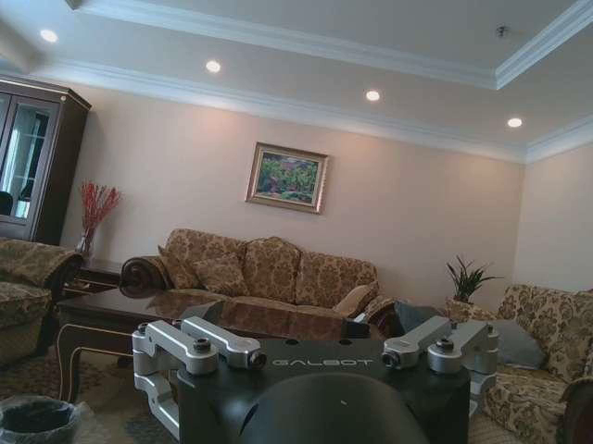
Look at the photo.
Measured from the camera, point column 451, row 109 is 11.7 feet away.
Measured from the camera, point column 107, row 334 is 5.5 feet away.
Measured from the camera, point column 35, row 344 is 7.2 feet away.
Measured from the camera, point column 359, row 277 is 11.6 feet away.
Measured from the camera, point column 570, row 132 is 11.5 feet away.
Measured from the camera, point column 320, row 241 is 12.8 feet away.
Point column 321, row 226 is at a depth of 12.8 feet.
